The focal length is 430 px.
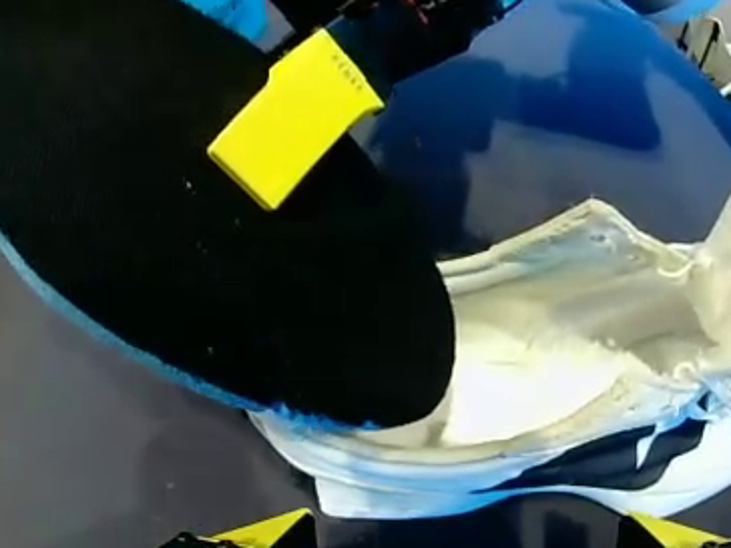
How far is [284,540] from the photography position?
0.081 metres

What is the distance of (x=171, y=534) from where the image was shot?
18.7 cm

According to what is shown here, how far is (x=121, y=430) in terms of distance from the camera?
0.230 meters

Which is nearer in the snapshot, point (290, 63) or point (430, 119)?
point (290, 63)

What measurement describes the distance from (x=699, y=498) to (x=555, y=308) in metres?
0.124

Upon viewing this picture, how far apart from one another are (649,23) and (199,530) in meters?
0.910

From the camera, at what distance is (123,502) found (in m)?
0.202

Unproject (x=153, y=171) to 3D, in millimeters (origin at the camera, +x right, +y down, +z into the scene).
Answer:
(-42, -21, 75)

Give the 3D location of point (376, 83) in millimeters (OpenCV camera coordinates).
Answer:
(0, -51, 106)

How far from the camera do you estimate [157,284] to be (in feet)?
0.225

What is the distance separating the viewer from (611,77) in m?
0.400

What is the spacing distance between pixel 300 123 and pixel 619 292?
127mm

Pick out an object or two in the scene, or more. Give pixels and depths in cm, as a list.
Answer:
- shoe (635, 350): 16.3 cm

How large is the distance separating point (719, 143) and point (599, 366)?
0.354m

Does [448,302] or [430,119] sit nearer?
[448,302]

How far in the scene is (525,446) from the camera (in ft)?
0.340

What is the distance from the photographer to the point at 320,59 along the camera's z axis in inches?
3.69

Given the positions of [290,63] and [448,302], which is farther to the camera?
[448,302]
